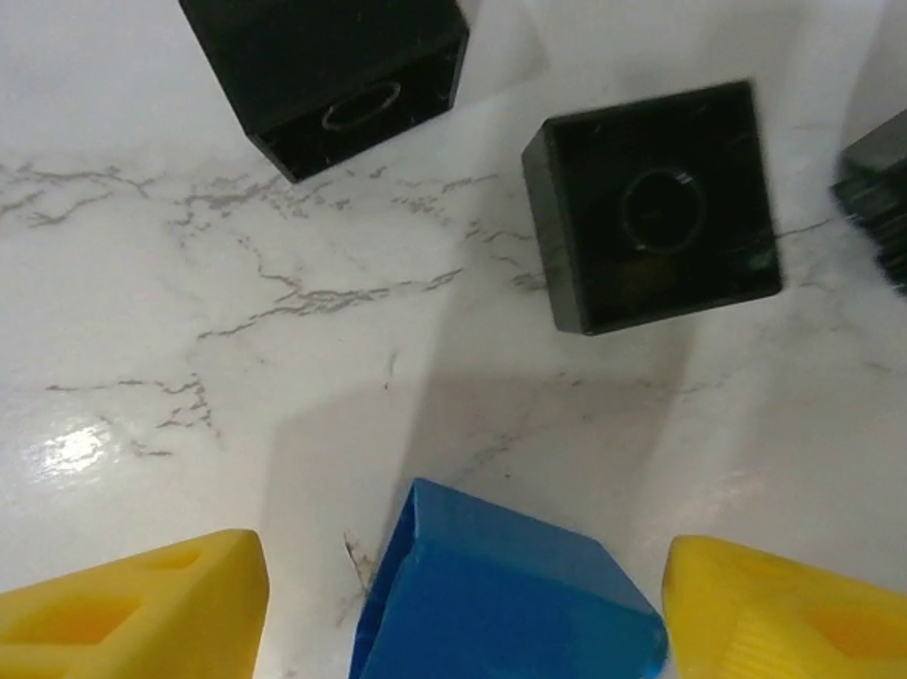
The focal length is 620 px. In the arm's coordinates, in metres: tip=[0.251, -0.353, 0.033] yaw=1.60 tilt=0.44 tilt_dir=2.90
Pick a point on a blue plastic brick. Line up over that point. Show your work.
Blue plastic brick: at (509, 639)
Going straight down, the gripper lands at: (465, 564)
Gap right in the image ≈ 0.004 m
Gap up in the image ≈ -0.002 m
Image right, in the arm's axes = (cos(yaw), sin(yaw)) = (cos(1.60), sin(1.60)) = (-0.029, 1.000)
Image up, in the arm's axes = (-sin(yaw), cos(yaw)) = (-1.000, -0.029)
Move = gap right · image right + gap up · image up = 0.004 · (-0.029, 1.000) + (-0.002) · (-1.000, -0.029) = (0.002, 0.004) m
Goal = tip + move = (0.251, -0.353) + (0.002, 0.004) = (0.253, -0.349) m
Length of the move = √(0.002² + 0.004²) = 0.004 m
Lined up before the move (within 0.02 m)? 0.004 < 0.02, so yes
